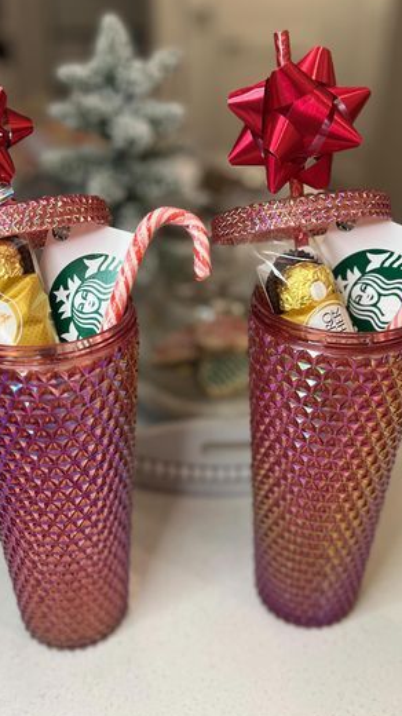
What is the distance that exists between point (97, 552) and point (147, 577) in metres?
0.10

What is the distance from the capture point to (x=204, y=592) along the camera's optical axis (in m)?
0.55

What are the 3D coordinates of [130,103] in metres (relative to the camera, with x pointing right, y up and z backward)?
(-0.07, 0.27, -0.77)

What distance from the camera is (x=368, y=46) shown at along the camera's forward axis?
2.95 meters

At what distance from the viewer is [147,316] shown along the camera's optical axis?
89 cm

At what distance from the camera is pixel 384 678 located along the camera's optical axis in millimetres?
492

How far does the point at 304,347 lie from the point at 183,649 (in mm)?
236

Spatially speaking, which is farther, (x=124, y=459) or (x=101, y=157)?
(x=101, y=157)

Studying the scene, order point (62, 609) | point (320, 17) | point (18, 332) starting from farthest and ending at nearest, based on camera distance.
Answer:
1. point (320, 17)
2. point (62, 609)
3. point (18, 332)

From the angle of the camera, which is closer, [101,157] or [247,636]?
[247,636]

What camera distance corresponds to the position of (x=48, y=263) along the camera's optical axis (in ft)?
1.42

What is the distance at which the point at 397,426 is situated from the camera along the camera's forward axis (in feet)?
1.48

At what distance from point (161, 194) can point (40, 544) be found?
0.49 meters

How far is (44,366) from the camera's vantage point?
392mm

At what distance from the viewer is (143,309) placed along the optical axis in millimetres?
880

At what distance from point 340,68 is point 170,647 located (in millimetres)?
2973

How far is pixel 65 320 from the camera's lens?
43 cm

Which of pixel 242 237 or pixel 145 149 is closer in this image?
pixel 242 237

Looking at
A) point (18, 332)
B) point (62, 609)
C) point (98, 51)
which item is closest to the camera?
point (18, 332)

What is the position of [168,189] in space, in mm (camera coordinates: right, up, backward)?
(-37, 191, -834)

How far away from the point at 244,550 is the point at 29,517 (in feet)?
0.68

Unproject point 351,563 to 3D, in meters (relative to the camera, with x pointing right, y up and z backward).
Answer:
(0.10, -0.14, -0.51)

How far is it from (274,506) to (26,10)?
3.76 metres
